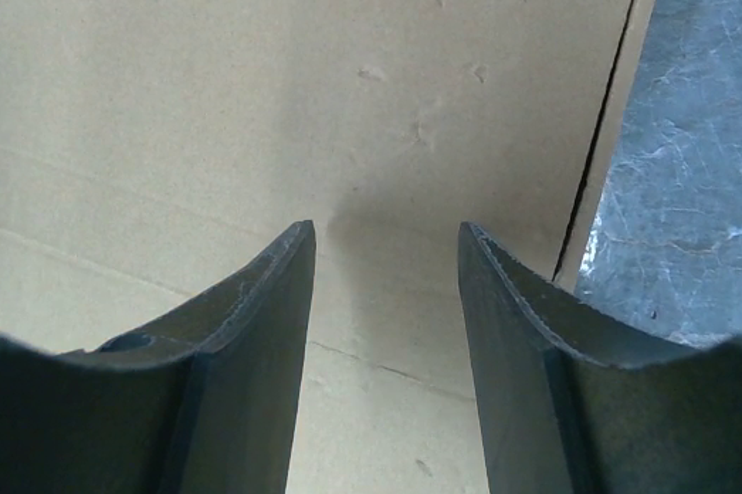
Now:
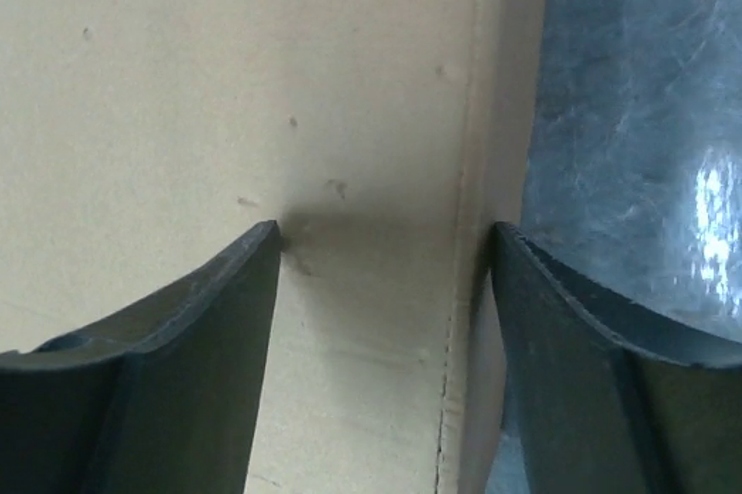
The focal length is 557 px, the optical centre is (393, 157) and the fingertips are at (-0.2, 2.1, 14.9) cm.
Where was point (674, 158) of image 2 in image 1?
[704, 111]
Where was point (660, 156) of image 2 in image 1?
[693, 108]
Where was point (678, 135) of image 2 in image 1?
[712, 93]
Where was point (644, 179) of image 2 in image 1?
[675, 126]
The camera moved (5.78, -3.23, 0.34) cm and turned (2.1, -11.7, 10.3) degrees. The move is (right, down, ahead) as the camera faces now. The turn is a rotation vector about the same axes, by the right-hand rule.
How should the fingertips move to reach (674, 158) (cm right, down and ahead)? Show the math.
Same point in image 1: (704, 111)
Lens distortion: small
Without the rotation = (704, 111) rotated by (-2.1, 11.7, -10.3) degrees = (858, 52)
Disparity in x = 858 - 674 = 184 px
Pixels from centre = 858 - 393 = 465 px
Depth = (focal length × move right - pixels from centre × move ahead) / disparity = (557 × 5.78 - 465 × 0.34) / 184 = (3219.46 - 158.1) / 184 = 3061.36 / 184 = 16.6 cm
Right of the camera = (x - centre x) × depth / focal length = (674 - 393) × 16.6 / 557 = 8.4 cm
Down from the camera = (y - centre y) × depth / focal length = (158 - 157) × 16.6 / 557 = 0.0 cm
From the fingertips = (right, down, depth) - fingertips = (8.4, 0.0, 16.6) - (-0.2, 2.1, 14.9) = (8.6, -2.1, 1.7) cm
Would the fingertips close on that exact spot? no
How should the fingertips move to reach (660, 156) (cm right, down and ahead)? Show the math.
Same point in image 1: (693, 108)
Lens distortion: small
Without the rotation = (693, 108) rotated by (-2.1, 11.7, -10.3) degrees = (843, 51)
Disparity in x = 843 - 660 = 183 px
Pixels from centre = 843 - 393 = 450 px
Depth = (focal length × move right - pixels from centre × move ahead) / disparity = (557 × 5.78 - 450 × 0.34) / 183 = (3219.46 - 153) / 183 = 3066.46 / 183 = 16.8 cm
Right of the camera = (x - centre x) × depth / focal length = (660 - 393) × 16.8 / 557 = 8.1 cm
Down from the camera = (y - centre y) × depth / focal length = (156 - 157) × 16.8 / 557 = 0.0 cm
From the fingertips = (right, down, depth) - fingertips = (8.1, 0.0, 16.8) - (-0.2, 2.1, 14.9) = (8.3, -2.1, 1.9) cm
Would the fingertips close on that exact spot? no
